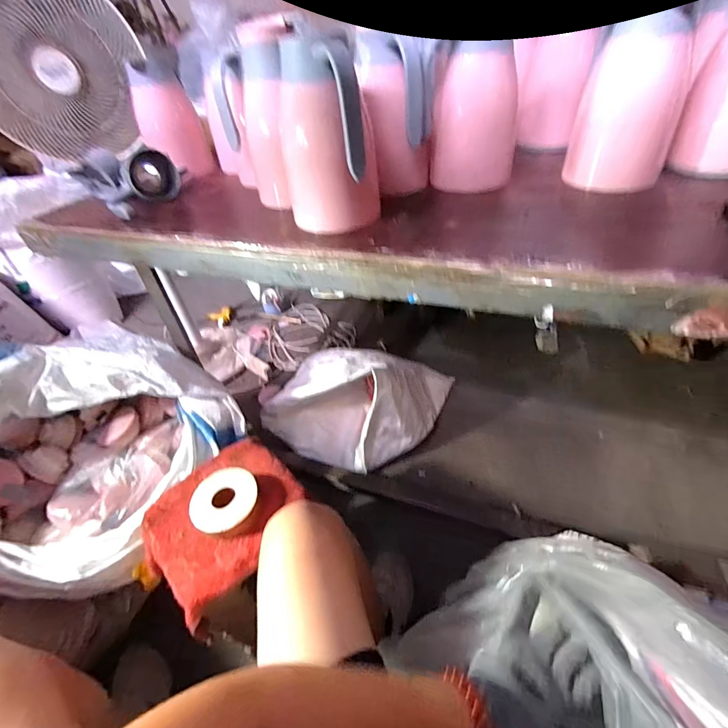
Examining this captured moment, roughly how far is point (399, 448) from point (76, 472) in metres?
0.721

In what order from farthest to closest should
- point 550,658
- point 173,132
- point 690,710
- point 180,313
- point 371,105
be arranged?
point 180,313
point 173,132
point 371,105
point 550,658
point 690,710

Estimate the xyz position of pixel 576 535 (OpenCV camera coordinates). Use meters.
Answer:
(0.305, 0.246, 0.546)

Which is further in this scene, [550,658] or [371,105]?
[371,105]

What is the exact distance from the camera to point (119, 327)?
807mm

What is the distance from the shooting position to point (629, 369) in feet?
4.048

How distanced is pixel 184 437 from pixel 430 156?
0.719 m

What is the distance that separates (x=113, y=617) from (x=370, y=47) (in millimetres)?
1156

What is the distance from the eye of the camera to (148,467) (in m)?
0.757

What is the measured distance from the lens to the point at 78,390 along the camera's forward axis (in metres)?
0.708

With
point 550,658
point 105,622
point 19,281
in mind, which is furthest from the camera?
point 19,281

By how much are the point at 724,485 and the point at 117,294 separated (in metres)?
2.466

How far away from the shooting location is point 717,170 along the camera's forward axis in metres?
0.572

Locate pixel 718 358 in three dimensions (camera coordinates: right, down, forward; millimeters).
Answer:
(1015, -15, 1092)

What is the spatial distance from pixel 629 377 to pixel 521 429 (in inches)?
17.57

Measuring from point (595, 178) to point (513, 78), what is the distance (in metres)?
0.201

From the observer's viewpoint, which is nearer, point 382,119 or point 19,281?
point 382,119

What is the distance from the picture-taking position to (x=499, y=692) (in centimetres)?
33.8

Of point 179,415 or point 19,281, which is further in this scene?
point 19,281

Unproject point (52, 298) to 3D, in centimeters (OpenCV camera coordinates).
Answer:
(-141.9, -29.9, 173.5)

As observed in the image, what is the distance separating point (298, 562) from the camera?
0.443 meters

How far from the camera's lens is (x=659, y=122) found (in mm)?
542

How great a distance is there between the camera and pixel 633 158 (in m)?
0.575
